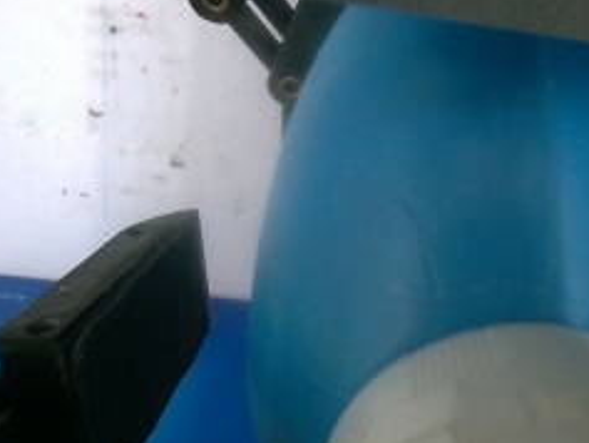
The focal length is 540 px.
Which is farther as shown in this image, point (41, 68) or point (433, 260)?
point (41, 68)

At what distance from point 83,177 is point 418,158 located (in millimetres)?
298

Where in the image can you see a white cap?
[533,424]

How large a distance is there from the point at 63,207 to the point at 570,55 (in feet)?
1.054

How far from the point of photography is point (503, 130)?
0.195ft

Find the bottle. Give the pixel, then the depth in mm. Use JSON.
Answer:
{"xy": [483, 185], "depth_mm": 60}

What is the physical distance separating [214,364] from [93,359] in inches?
8.79

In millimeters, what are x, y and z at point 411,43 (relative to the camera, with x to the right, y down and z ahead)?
(14, -22, 64)

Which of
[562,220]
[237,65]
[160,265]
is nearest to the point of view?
[562,220]

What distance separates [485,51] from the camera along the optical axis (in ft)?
0.198

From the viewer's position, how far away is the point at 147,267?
8.4 cm

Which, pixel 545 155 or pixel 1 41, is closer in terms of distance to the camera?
pixel 545 155

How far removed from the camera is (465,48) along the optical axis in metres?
0.061

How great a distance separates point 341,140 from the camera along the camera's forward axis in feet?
0.223

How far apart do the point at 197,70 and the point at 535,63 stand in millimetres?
263

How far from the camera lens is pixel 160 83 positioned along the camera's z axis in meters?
0.307

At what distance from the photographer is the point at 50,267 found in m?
0.348

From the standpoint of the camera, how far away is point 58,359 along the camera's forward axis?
0.220ft

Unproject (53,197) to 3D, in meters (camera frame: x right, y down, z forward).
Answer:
(-0.135, -0.014, 0.335)
